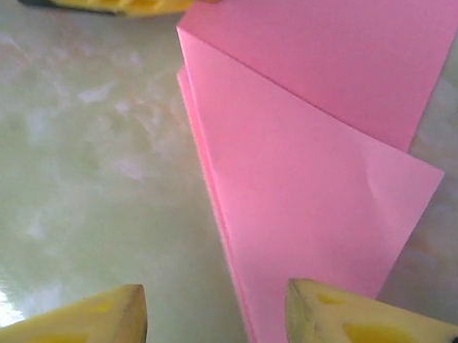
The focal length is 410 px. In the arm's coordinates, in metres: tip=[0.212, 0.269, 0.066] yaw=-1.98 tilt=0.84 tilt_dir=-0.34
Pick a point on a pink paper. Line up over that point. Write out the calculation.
Pink paper: pixel (346, 17)
Where the gripper would land: (229, 305)
Error right in the picture ≈ 0.056 m
Error up in the picture ≈ 0.113 m
Picture right, in the arm's axes = (cos(yaw), sin(yaw)) = (cos(-1.98), sin(-1.98)) = (-0.398, -0.917)
Picture up, in the arm's axes = (-sin(yaw), cos(yaw)) = (0.917, -0.398)
Move = error right × picture right + error up × picture up = 0.056 × (-0.398, -0.917) + 0.113 × (0.917, -0.398) = (0.081, -0.096) m
Goal = tip + move = (0.212, 0.269) + (0.081, -0.096) = (0.293, 0.173) m
Length of the move = √(0.081² + (-0.096)²) = 0.126 m
Already lined up (within 0.02 m)? 0.126 ≥ 0.02, so no
